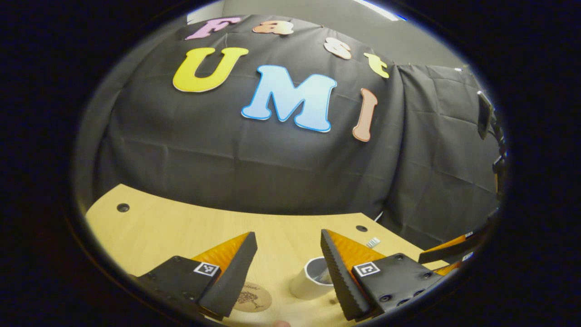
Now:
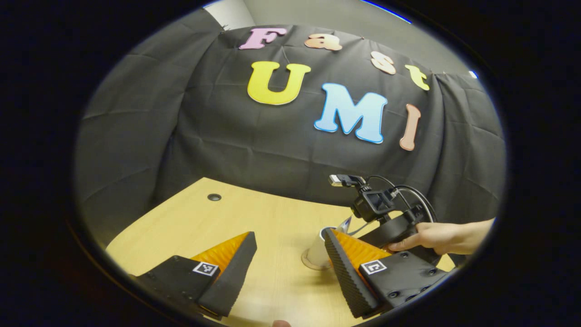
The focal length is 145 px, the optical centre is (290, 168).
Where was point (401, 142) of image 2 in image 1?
[355, 132]
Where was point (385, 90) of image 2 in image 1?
[336, 73]
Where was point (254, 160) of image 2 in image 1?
[172, 160]
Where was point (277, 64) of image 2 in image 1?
[212, 49]
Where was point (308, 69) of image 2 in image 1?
[246, 51]
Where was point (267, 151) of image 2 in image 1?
[184, 149]
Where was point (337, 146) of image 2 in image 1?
[271, 138]
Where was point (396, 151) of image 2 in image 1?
[348, 141]
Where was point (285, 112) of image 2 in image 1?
[209, 100]
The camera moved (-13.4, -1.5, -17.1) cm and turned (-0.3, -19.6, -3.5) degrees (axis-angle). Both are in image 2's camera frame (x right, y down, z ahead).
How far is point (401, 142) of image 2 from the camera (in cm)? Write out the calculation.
Same point in image 1: (355, 132)
Lens distortion: too large to triangulate
Estimated depth ≈ 73.1 cm
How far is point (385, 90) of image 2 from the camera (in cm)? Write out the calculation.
Same point in image 1: (336, 73)
Lens distortion: too large to triangulate
Estimated depth ≈ 69.5 cm
